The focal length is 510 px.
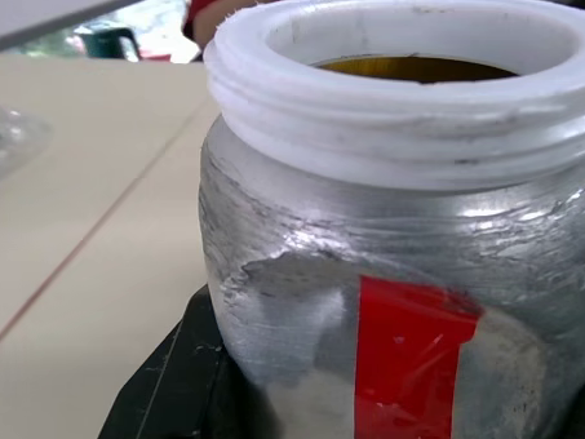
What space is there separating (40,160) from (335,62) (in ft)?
1.34

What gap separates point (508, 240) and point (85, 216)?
34.4 cm

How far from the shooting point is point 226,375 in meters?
0.07

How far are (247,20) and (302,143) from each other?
0.02 m

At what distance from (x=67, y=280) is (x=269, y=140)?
0.28 meters

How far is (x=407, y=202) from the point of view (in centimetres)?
5.0

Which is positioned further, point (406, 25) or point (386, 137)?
point (406, 25)

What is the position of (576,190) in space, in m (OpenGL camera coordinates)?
(0.030, 0.003, -0.052)

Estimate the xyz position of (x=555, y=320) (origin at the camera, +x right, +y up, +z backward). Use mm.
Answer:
(29, -11, -53)

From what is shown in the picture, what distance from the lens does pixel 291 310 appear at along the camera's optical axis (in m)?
0.06

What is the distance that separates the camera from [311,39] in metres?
0.07

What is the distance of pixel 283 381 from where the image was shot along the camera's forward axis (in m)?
0.06

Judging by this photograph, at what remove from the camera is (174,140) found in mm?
445

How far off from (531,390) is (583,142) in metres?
0.03

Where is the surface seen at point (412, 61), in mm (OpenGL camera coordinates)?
(17, 22, -71)

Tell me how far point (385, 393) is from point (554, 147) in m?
0.03

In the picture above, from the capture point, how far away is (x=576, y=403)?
6.1 cm

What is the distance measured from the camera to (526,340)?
53mm

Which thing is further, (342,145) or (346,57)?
(346,57)

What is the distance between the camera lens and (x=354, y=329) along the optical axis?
0.05 metres
